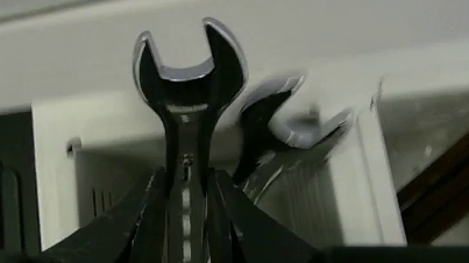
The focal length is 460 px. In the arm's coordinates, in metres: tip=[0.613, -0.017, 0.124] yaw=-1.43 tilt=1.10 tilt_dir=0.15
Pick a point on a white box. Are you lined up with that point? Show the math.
White box: pixel (107, 175)
Going straight down, the gripper lands at: (184, 178)
Gap right in the picture ≈ -0.025 m
Gap up in the picture ≈ 0.001 m
Picture right, in the arm's axes = (cos(yaw), sin(yaw)) = (cos(-1.43), sin(-1.43)) = (0.140, -0.990)
Picture up, in the arm's axes = (-sin(yaw), cos(yaw)) = (0.990, 0.140)
Move = gap right × picture right + gap up × picture up = -0.025 × (0.140, -0.990) + 0.001 × (0.990, 0.140) = (-0.003, 0.025) m
Target = tip + move = (0.613, -0.017) + (-0.003, 0.025) = (0.610, 0.008) m
Distance to move = √((-0.003)² + 0.025²) = 0.025 m
Lined up (within 0.02 m)? 0.025 ≥ 0.02, so no
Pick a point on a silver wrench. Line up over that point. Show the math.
Silver wrench: pixel (189, 87)
Going straight down, the gripper lands at: (184, 178)
Gap right in the picture ≈ 0.003 m
Gap up in the picture ≈ 0.020 m
Picture right, in the arm's axes = (cos(yaw), sin(yaw)) = (cos(-1.43), sin(-1.43)) = (0.140, -0.990)
Picture up, in the arm's axes = (-sin(yaw), cos(yaw)) = (0.990, 0.140)
Move = gap right × picture right + gap up × picture up = 0.003 × (0.140, -0.990) + 0.020 × (0.990, 0.140) = (0.020, 0.000) m
Target = tip + move = (0.613, -0.017) + (0.020, 0.000) = (0.633, -0.017) m
Distance to move = √(0.020² + 0.000²) = 0.02000 m
Lined up before moving (within 0.02 m)? 0.02000 ≥ 0.02, so no
